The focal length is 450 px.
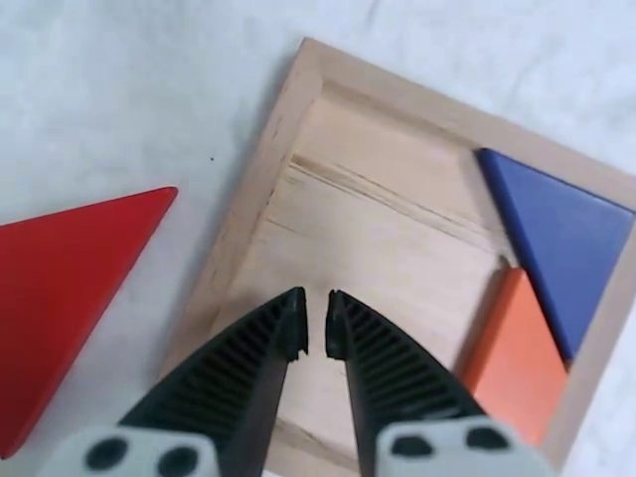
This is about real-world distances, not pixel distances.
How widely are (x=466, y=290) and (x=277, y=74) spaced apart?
8.7 cm

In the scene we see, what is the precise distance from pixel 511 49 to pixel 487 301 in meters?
0.08

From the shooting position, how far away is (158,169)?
0.13 m

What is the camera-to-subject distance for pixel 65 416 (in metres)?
0.14

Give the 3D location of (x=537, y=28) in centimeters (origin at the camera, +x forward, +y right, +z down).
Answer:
(13.8, 6.4, -6.5)

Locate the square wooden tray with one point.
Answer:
(260, 194)

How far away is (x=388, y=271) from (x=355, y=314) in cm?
2.3

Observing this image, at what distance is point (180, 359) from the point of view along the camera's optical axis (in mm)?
133

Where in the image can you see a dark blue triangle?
[561,239]

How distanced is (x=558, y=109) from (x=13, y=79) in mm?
165

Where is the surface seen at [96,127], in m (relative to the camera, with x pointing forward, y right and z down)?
(0.134, -0.069, -0.033)

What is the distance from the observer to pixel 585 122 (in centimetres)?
13.9

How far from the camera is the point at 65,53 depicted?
0.436 feet

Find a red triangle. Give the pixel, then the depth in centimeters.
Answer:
(70,288), 13.2 centimeters

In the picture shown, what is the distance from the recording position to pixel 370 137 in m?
0.14

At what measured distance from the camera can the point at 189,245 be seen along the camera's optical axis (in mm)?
135

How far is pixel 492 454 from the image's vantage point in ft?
0.23
